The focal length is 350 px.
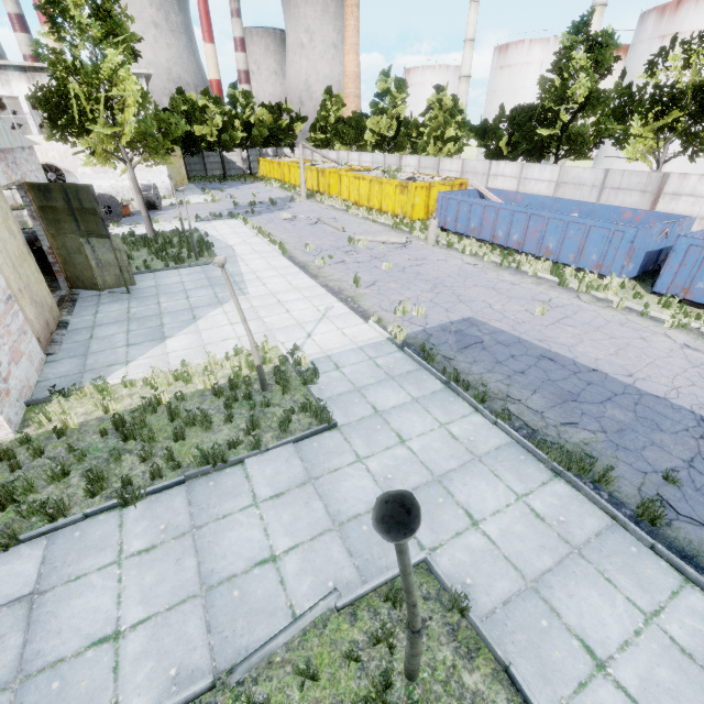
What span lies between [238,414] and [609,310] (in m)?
12.9

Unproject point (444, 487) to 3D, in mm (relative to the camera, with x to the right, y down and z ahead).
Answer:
(1634, 2388, 6188)

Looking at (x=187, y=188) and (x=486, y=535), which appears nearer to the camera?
(x=486, y=535)

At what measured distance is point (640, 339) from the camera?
10.7 metres

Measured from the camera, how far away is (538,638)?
4324 mm

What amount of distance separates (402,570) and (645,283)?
1770 cm

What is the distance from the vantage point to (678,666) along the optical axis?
4078mm

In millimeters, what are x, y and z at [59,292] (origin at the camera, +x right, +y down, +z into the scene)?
(-11428, -2346, 13773)

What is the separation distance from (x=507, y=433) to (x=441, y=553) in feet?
10.1

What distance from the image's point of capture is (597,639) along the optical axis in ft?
14.2

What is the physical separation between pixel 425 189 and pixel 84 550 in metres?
25.5

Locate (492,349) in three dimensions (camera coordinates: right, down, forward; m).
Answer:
(4.07, -0.08, 10.22)

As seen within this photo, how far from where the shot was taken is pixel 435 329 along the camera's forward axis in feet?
37.0

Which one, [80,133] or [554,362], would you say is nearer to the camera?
[554,362]

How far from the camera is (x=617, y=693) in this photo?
3.90 meters

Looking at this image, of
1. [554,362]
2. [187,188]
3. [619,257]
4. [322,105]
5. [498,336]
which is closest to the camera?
[554,362]

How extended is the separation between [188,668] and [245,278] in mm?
13438

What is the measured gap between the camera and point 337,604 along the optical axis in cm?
452

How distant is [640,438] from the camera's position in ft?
23.6

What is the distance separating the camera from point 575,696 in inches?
153

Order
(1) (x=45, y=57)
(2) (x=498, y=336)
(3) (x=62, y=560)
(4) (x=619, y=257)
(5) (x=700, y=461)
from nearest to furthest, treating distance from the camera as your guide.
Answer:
1. (3) (x=62, y=560)
2. (5) (x=700, y=461)
3. (2) (x=498, y=336)
4. (4) (x=619, y=257)
5. (1) (x=45, y=57)

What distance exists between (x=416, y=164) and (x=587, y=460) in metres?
33.5

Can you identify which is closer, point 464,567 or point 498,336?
point 464,567
